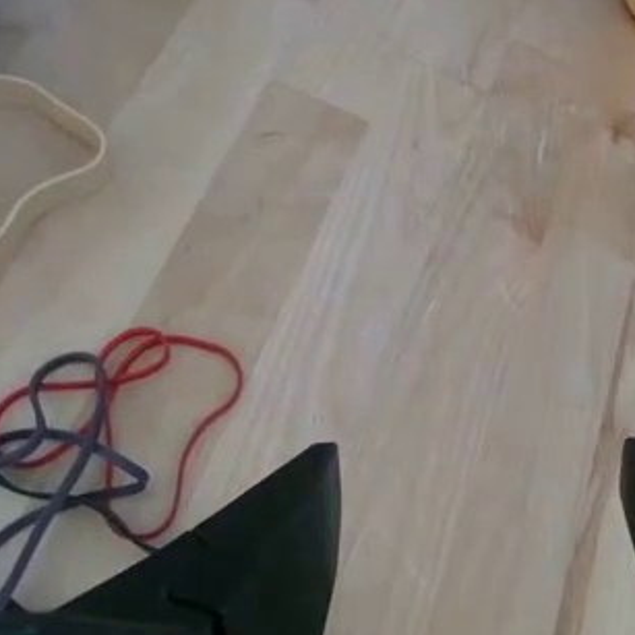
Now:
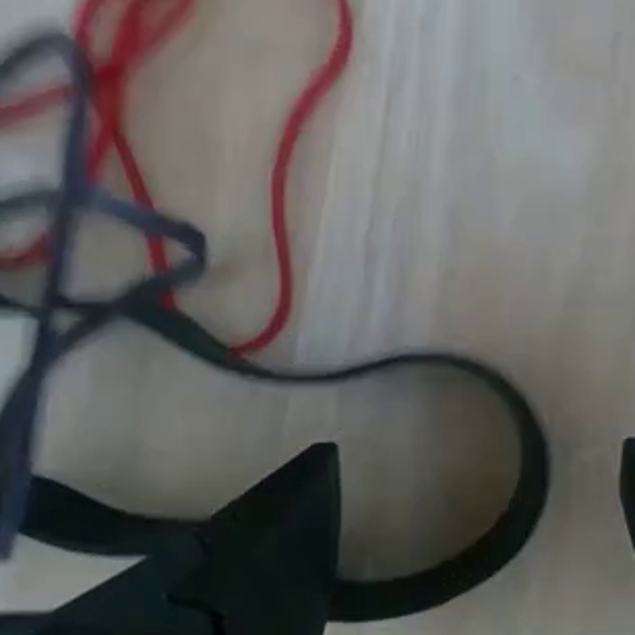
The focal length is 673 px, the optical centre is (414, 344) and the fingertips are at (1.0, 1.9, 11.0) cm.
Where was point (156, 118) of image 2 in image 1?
[128, 412]
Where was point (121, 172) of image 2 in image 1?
[103, 433]
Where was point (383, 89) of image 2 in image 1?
[250, 418]
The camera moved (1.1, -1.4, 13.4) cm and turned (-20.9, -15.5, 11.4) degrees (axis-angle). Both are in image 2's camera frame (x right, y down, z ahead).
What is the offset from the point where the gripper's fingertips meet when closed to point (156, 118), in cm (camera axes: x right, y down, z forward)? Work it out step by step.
Match in image 1: (128, 412)
Lens distortion: small
Corrected for the turn = (128, 412) rotated by (20.9, 15.5, -11.4) degrees = (316, 202)
Shift in x = 316 − 156 = 160 px
Pixels from centre = 316 − 414 = -98 px
Depth = (focal length × move right − pixels from centre × move ahead) ÷ shift = (673 × 1.1 − (-98) × 13.4) ÷ 160 = (740.3 − (-1313.2)) ÷ 160 = 2053.5 ÷ 160 = 12.8 cm
Right of the camera = (x − centre x) × depth ÷ focal length = (156 − 414) × 12.8 ÷ 673 = -4.9 cm
Down from the camera = (y − centre y) × depth ÷ focal length = (118 − 344) × 12.8 ÷ 673 = -4.3 cm
From the fingertips = (right, down, depth) − fingertips = (-4.9, -4.3, 12.8) − (1.0, 1.9, 11.0) = (-5.9, -6.2, 1.8) cm
Between the fingers? no
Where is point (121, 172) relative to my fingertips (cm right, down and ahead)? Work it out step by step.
Match in image 1: (103, 433)
Lens distortion: small
Corrected for the turn = (103, 433) rotated by (20.9, 15.5, -11.4) degrees = (301, 226)
Shift in x = 301 − 121 = 180 px
Pixels from centre = 301 − 414 = -113 px
Depth = (focal length × move right − pixels from centre × move ahead) ÷ shift = (673 × 1.1 − (-113) × 13.4) ÷ 180 = (740.3 − (-1514.2)) ÷ 180 = 2254.5 ÷ 180 = 12.5 cm
Right of the camera = (x − centre x) × depth ÷ focal length = (121 − 414) × 12.5 ÷ 673 = -5.4 cm
Down from the camera = (y − centre y) × depth ÷ focal length = (172 − 344) × 12.5 ÷ 673 = -3.2 cm
From the fingertips = (right, down, depth) − fingertips = (-5.4, -3.2, 12.5) − (1.0, 1.9, 11.0) = (-6.4, -5.1, 1.5) cm
Between the fingers? no
